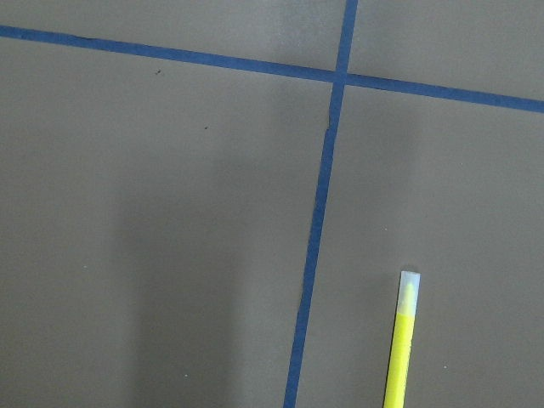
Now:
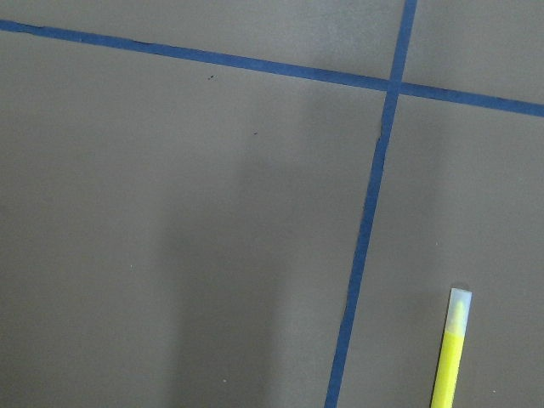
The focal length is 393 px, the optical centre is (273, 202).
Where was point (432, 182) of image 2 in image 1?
[379, 170]
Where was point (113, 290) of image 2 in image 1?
[68, 292]
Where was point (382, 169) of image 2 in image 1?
[331, 159]
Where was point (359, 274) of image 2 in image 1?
[313, 263]
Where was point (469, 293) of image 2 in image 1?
[418, 275]
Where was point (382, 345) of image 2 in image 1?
[338, 330]
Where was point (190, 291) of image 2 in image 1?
[147, 289]
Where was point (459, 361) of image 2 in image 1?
[411, 340]
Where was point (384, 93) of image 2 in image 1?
[331, 84]
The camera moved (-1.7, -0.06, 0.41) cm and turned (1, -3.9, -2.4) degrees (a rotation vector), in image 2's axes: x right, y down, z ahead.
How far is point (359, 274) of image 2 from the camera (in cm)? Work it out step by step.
Match in image 1: (313, 263)
Lens distortion: small
Without the rotation = (313, 263) rotated by (-1, 3.9, 2.4) degrees = (338, 273)
Disparity in x = 338 − 359 = -21 px
Pixels from centre = 338 − 273 = 65 px
Depth = (focal length × move right − pixels from centre × move ahead) ÷ disparity = (393 × (-1.7) − 65 × 0.41) ÷ (-21) = (-668.1 − 26.65) ÷ (-21) = -694.75 ÷ (-21) = 33.1 cm
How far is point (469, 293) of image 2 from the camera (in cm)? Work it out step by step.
Match in image 1: (418, 275)
Lens distortion: small
Without the rotation = (418, 275) rotated by (-1, 3.9, 2.4) degrees = (446, 291)
Disparity in x = 446 − 469 = -23 px
Pixels from centre = 446 − 273 = 173 px
Depth = (focal length × move right − pixels from centre × move ahead) ÷ disparity = (393 × (-1.7) − 173 × 0.41) ÷ (-23) = (-668.1 − 70.93) ÷ (-23) = -739.03 ÷ (-23) = 32.1 cm
